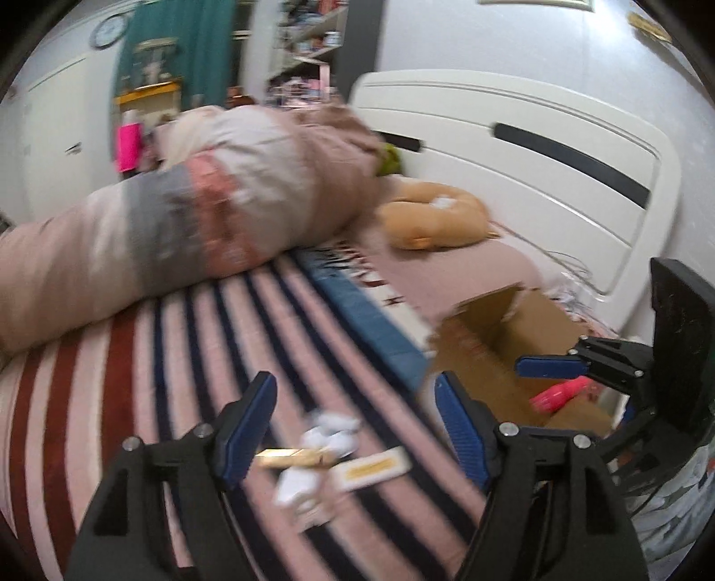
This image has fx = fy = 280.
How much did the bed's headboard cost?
The photo can't show what the headboard cost, so I can't tell.
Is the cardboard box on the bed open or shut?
The cardboard box is open.
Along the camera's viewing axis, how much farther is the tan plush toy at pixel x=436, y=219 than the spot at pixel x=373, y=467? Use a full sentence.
The range offset of the tan plush toy at pixel x=436, y=219 beyond the spot at pixel x=373, y=467 is 10.9 inches.
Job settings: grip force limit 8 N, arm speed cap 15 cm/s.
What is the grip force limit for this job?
8 N
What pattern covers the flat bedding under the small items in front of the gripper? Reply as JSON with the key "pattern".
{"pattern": "stripes"}
